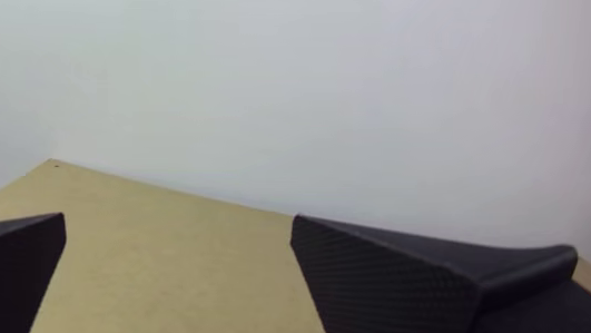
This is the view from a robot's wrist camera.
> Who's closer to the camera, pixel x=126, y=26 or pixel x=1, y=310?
pixel x=1, y=310
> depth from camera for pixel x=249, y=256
about 43.5 centimetres
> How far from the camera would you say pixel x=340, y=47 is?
about 55.8 centimetres
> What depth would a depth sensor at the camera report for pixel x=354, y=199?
about 63.1 centimetres
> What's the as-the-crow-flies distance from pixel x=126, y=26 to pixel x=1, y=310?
about 51.2 centimetres
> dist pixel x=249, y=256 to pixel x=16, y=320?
about 37.7 centimetres
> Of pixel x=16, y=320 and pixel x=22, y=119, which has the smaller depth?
pixel x=16, y=320
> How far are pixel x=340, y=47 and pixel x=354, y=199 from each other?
about 24.2 centimetres
